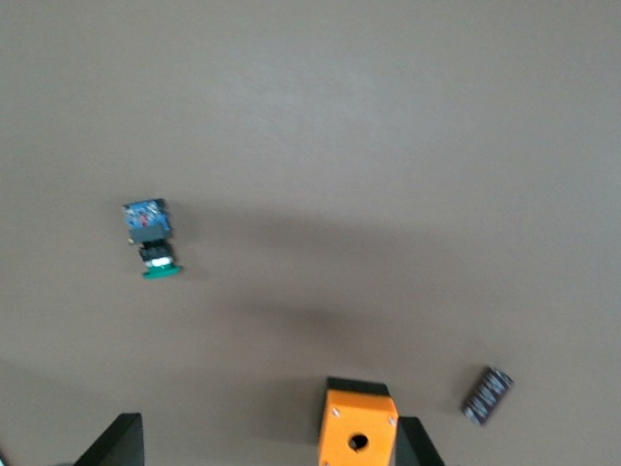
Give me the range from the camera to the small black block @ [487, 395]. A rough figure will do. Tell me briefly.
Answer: The small black block @ [487, 395] has a depth from the camera of 19 inches.
